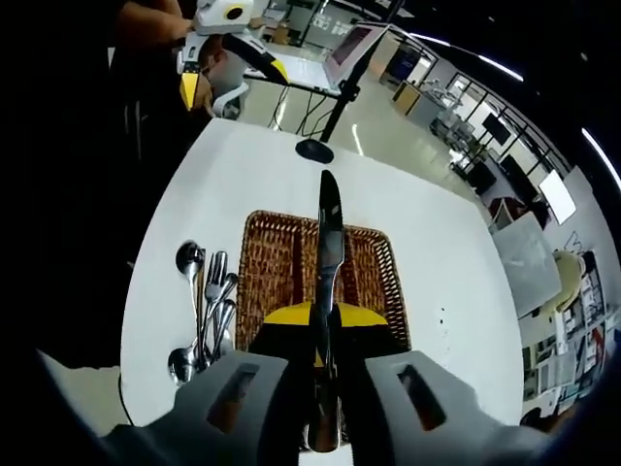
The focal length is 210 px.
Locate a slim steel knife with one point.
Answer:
(328, 248)

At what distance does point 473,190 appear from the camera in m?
3.491

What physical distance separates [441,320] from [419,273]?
0.127 metres

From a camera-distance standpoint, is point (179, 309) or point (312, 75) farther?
point (312, 75)

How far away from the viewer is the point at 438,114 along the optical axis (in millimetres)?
4029

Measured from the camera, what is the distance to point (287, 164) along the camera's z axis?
0.465m

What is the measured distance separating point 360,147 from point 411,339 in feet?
7.962

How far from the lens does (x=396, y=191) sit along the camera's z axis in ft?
1.882

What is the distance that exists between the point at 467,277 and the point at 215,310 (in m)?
0.633

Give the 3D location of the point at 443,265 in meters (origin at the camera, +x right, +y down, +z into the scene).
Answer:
(0.325, 0.131, 0.468)

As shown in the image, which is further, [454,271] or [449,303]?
[454,271]

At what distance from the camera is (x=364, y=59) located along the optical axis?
0.504 m

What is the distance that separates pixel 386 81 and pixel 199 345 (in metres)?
6.585

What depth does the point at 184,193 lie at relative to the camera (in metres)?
0.319

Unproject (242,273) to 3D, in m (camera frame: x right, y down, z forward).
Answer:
(-0.102, 0.072, 0.241)

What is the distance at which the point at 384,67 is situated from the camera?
4555 mm

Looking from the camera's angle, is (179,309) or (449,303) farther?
(449,303)

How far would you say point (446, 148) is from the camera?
4.363 metres
